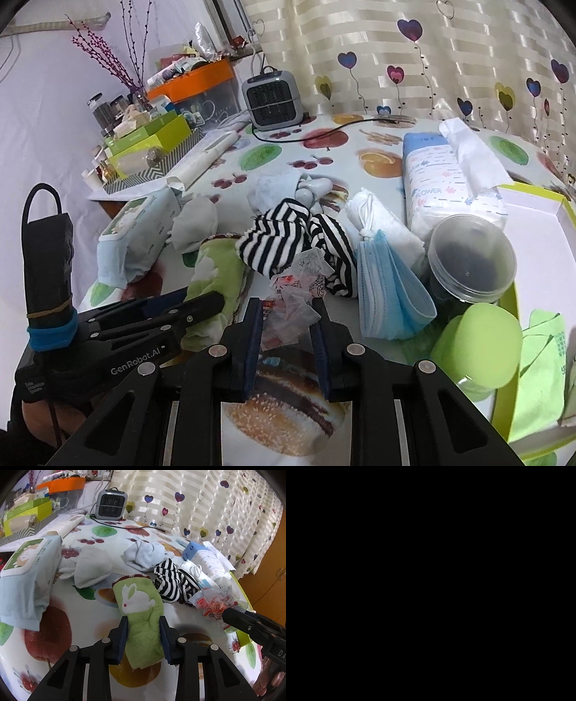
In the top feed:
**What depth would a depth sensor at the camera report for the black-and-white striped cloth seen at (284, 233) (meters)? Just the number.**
0.200

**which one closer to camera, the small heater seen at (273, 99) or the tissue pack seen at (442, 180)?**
tissue pack

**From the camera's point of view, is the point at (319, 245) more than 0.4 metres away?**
no

